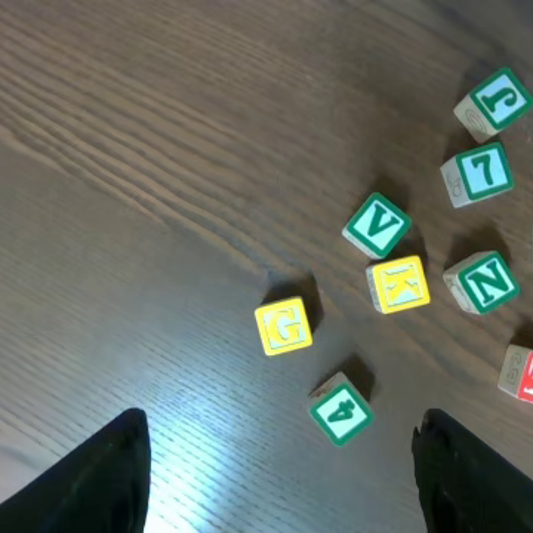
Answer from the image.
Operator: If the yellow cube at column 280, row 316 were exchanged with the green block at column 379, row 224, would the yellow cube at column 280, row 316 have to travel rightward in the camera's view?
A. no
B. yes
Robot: B.
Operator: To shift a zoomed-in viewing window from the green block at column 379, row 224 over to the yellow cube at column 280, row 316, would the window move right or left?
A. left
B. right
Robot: A.
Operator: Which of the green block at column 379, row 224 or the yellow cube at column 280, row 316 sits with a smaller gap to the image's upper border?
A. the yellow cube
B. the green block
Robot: B.
